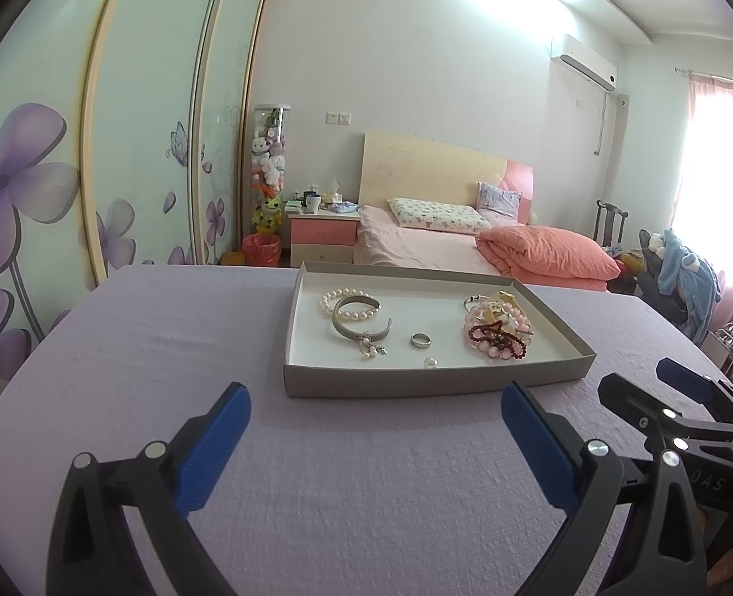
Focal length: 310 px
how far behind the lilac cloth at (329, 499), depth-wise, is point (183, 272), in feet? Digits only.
0.8
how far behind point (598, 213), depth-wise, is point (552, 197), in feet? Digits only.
1.1
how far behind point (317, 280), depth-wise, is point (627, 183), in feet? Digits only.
5.5
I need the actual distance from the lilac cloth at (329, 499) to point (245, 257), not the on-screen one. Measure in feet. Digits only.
6.1
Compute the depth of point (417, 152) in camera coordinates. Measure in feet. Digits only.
6.8
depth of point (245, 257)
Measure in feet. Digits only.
6.0
